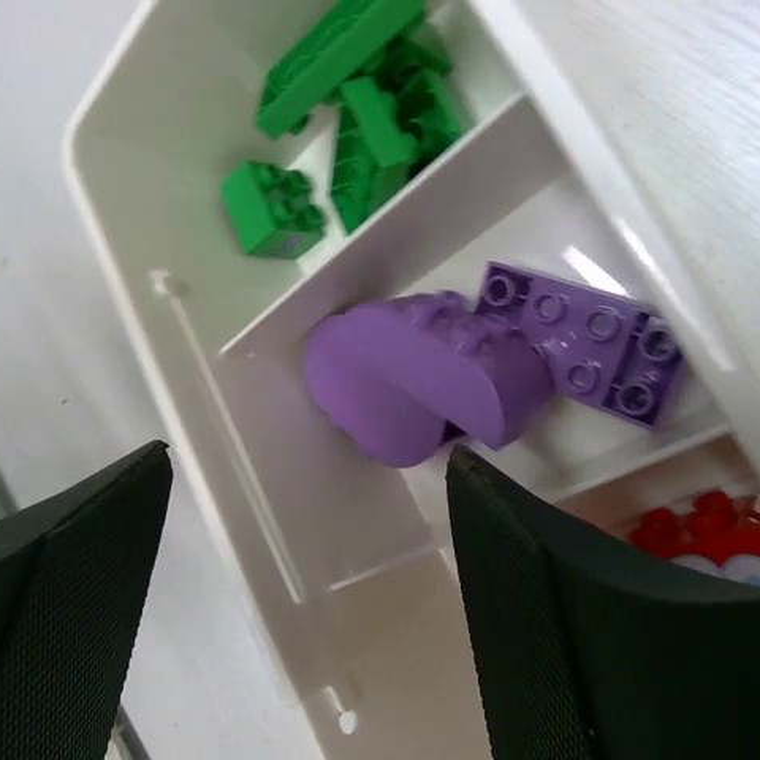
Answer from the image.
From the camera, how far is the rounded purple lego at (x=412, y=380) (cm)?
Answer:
18.9cm
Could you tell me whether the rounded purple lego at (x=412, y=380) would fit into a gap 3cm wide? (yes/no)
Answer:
no
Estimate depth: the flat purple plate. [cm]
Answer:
17.5cm
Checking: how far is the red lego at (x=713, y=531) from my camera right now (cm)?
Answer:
16.2cm
